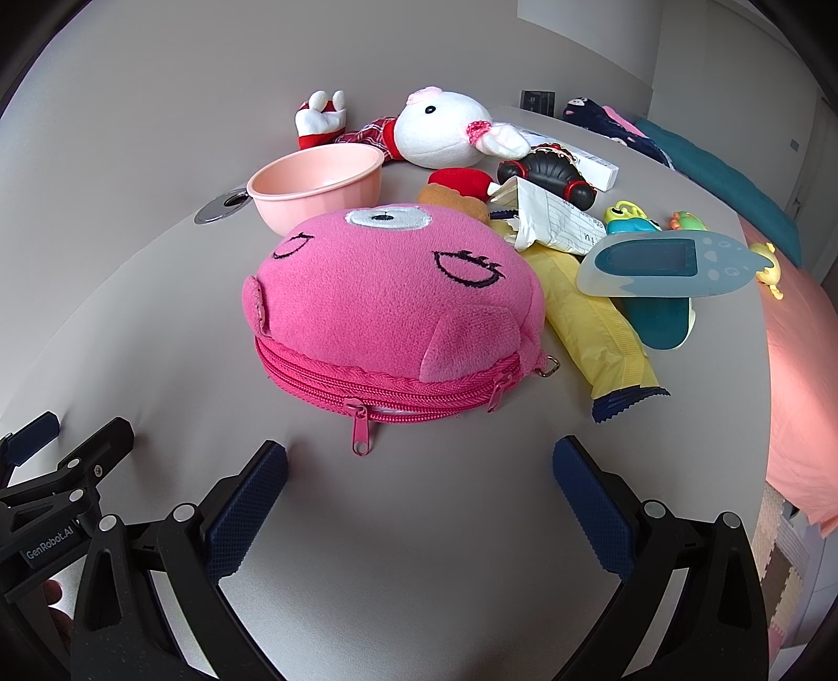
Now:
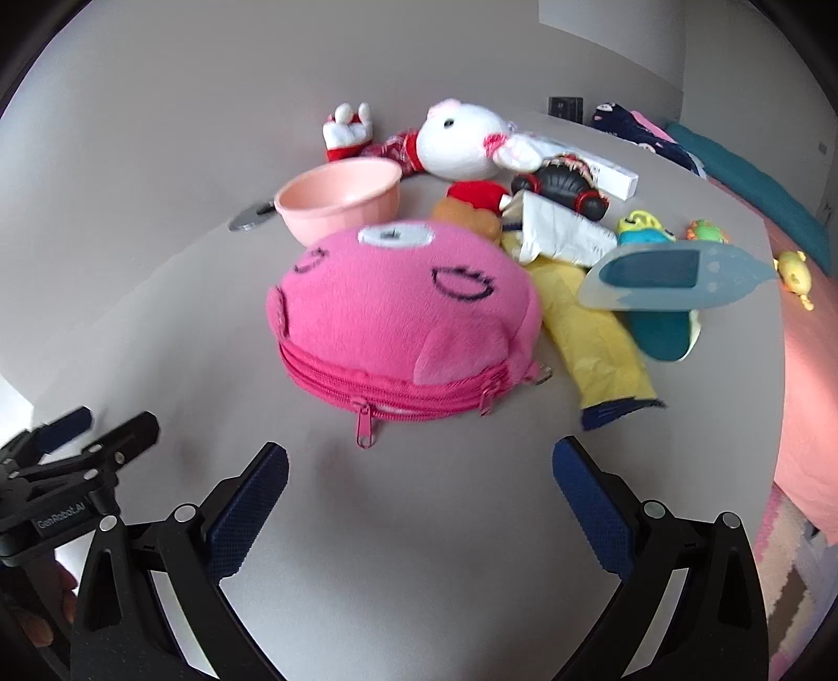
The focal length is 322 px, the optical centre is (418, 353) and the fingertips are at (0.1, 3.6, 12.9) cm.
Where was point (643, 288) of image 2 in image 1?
[644, 276]
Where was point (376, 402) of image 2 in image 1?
[374, 403]
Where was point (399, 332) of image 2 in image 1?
[403, 323]
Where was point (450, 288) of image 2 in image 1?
[456, 274]
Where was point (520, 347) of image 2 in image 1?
[530, 336]
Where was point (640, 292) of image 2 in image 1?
[642, 279]
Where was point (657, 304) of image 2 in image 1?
[660, 291]
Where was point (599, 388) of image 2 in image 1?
[608, 378]
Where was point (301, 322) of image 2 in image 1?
[285, 315]
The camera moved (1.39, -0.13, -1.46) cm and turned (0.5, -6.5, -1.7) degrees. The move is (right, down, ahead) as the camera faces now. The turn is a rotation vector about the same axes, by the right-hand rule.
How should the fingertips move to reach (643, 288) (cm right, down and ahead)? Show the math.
In image 1: (644, 276)
Lens distortion: too large to triangulate
Depth by eye ≈ 12.4 cm
Right of the camera ≈ 10.8 cm
Down from the camera ≈ -3.1 cm
Offset = (right, down, depth) - fingertips = (10.8, -3.1, 12.4) - (0.1, 3.6, 12.9) = (10.7, -6.7, -0.5) cm
Would closing now pinch that exact spot? no
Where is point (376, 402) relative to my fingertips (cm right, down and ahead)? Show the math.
In image 1: (374, 403)
Lens distortion: small
With the camera's turn undone = (374, 403) rotated by (-0.5, 6.5, 1.7) degrees = (409, 405)
Disparity in x = 409 - 376 = 33 px
Pixels from centre = 409 - 418 = -9 px
Depth = (focal length × move right - pixels from centre × move ahead) / disparity = (322 × 1.39 - (-9) × (-1.46)) / 33 = (447.58 - 13.14) / 33 = 434.44 / 33 = 13.2 cm
Right of the camera = (x - centre x) × depth / focal length = (376 - 418) × 13.2 / 322 = -1.7 cm
Down from the camera = (y - centre y) × depth / focal length = (402 - 353) × 13.2 / 322 = 2.0 cm
Offset = (right, down, depth) - fingertips = (-1.7, 2.0, 13.2) - (0.1, 3.6, 12.9) = (-1.8, -1.6, 0.3) cm
Would closing now pinch that exact spot? maybe
